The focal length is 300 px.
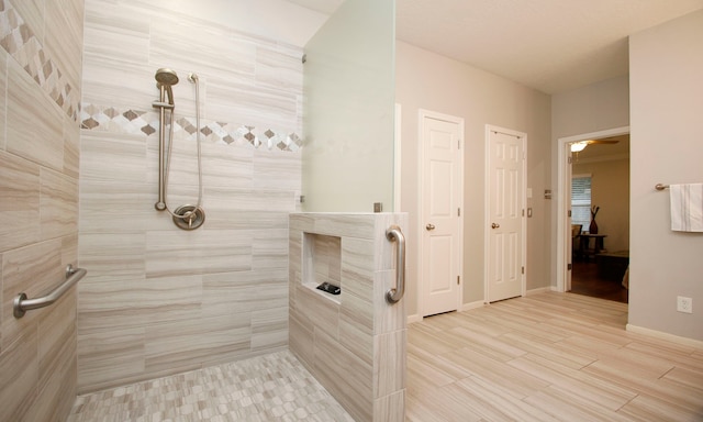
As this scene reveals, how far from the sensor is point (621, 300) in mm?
3699

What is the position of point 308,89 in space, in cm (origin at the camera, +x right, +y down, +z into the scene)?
(-32, -91, 225)

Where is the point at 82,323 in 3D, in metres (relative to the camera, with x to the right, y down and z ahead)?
(-1.50, 0.63, 1.67)

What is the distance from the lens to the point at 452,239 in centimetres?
323

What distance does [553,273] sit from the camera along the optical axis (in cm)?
421

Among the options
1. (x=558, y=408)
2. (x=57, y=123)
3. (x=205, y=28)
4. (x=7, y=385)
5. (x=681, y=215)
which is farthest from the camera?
(x=681, y=215)

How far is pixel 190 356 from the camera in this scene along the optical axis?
194cm

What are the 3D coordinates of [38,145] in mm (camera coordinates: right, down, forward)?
(-1180, -247, 1133)

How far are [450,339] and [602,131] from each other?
3.25 m

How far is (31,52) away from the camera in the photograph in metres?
1.05

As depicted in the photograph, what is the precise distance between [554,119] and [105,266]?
518cm

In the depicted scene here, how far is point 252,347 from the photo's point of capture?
6.98 feet

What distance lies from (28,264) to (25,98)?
563 millimetres

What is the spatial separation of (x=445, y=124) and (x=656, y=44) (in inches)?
72.9

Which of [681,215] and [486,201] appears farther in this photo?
[486,201]

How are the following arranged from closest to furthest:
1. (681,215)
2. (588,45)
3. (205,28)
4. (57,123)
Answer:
(57,123), (205,28), (681,215), (588,45)

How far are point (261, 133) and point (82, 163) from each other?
1031 millimetres

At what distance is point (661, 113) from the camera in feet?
8.50

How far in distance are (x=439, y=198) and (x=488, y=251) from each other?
991mm

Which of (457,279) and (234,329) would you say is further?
(457,279)

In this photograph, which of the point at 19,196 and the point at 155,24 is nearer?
the point at 19,196

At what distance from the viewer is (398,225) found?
4.58 feet

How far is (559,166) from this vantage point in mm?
4102
